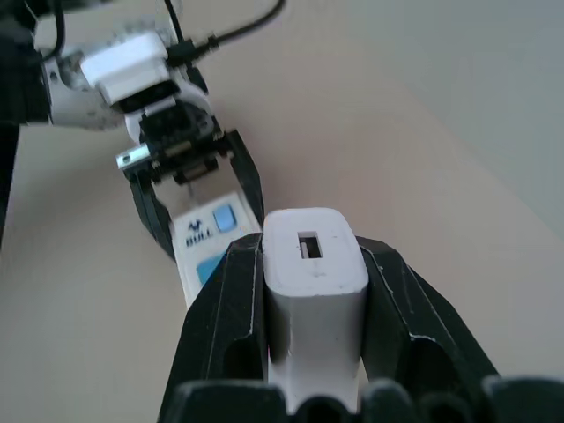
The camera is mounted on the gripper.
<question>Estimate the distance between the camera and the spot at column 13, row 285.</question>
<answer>0.268 m</answer>
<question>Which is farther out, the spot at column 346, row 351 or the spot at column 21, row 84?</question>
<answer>The spot at column 21, row 84</answer>
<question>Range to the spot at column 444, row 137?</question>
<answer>0.317 m</answer>
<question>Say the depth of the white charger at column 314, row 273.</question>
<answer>0.073 m</answer>
